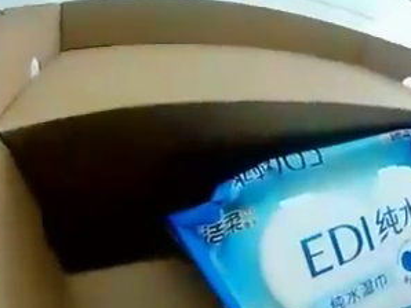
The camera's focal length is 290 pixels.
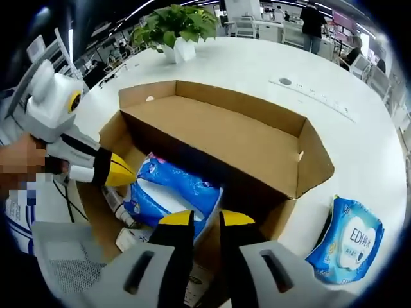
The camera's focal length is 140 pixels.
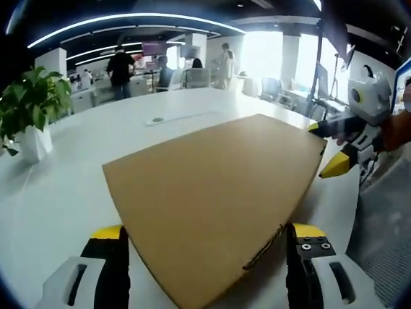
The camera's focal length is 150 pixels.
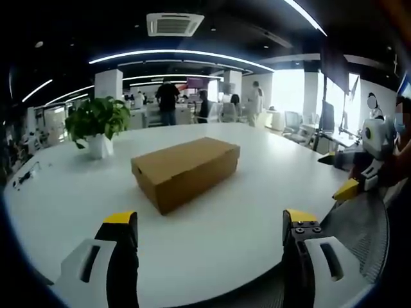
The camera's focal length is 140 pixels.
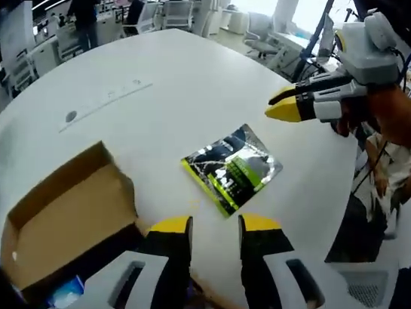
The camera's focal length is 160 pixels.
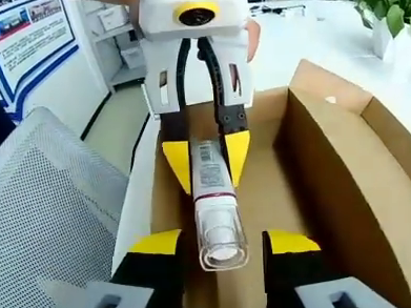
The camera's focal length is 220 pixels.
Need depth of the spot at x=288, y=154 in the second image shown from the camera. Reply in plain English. The camera is separated from the spot at x=288, y=154 in the second image shown by 5.5 inches.
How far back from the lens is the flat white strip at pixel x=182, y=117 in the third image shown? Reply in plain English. The depth of the flat white strip at pixel x=182, y=117 in the third image shown is 20.8 inches.
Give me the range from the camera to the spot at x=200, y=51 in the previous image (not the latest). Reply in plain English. In camera coordinates, the spot at x=200, y=51 in the previous image (not the latest) has a depth of 22.2 inches.
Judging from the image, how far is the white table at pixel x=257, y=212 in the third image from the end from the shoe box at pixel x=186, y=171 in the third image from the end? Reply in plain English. The distance of the white table at pixel x=257, y=212 in the third image from the end from the shoe box at pixel x=186, y=171 in the third image from the end is about 7.6 inches.
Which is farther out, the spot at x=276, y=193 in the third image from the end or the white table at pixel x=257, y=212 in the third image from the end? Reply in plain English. In terms of distance to the camera, between the spot at x=276, y=193 in the third image from the end and the white table at pixel x=257, y=212 in the third image from the end the larger belongs to the spot at x=276, y=193 in the third image from the end.
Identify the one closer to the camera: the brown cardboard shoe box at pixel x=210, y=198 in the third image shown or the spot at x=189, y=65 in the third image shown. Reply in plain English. Between the brown cardboard shoe box at pixel x=210, y=198 in the third image shown and the spot at x=189, y=65 in the third image shown, the one closer to the camera is the brown cardboard shoe box at pixel x=210, y=198 in the third image shown.
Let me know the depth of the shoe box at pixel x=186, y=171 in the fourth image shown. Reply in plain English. The range from the camera to the shoe box at pixel x=186, y=171 in the fourth image shown is 11.4 inches.
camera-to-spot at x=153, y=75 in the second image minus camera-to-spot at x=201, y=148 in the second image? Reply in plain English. The depth of the spot at x=153, y=75 in the second image exceeds that of the spot at x=201, y=148 in the second image by 14.5 inches.
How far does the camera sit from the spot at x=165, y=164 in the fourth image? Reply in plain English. The distance from the camera to the spot at x=165, y=164 in the fourth image is 12.2 inches.
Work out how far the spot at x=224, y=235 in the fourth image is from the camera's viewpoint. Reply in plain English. The image puts the spot at x=224, y=235 in the fourth image at a depth of 9.2 inches.
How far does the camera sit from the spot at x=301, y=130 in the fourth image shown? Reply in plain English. From where the picture was taken, the spot at x=301, y=130 in the fourth image shown is about 100.2 inches away.
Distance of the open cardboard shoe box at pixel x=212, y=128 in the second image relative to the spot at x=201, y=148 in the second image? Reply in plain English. Measured in 3D, the distance from the spot at x=201, y=148 in the second image to the open cardboard shoe box at pixel x=212, y=128 in the second image is 2.0 inches.
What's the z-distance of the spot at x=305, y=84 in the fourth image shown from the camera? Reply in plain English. The camera sees the spot at x=305, y=84 in the fourth image shown at a depth of 145.0 inches.
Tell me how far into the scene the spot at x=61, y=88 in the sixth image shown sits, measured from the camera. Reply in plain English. The distance from the camera to the spot at x=61, y=88 in the sixth image shown is 60.5 inches.
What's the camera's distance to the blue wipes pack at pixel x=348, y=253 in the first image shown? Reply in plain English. Relative to the camera, the blue wipes pack at pixel x=348, y=253 in the first image shown sits at a depth of 4.4 inches.
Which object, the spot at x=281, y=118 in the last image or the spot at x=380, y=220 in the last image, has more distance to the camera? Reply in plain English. Of the spot at x=281, y=118 in the last image and the spot at x=380, y=220 in the last image, the camera is farther from the spot at x=281, y=118 in the last image.
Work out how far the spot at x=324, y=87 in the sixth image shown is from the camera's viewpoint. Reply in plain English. In camera coordinates, the spot at x=324, y=87 in the sixth image shown has a depth of 9.4 inches.
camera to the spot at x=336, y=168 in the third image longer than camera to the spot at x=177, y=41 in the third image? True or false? false
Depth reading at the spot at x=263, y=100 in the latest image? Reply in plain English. The spot at x=263, y=100 in the latest image has a depth from the camera of 9.6 inches.
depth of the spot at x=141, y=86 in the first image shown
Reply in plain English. The spot at x=141, y=86 in the first image shown appears at a camera distance of 4.3 inches.
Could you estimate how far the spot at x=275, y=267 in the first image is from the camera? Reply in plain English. The distance from the camera to the spot at x=275, y=267 in the first image is 4.2 inches.
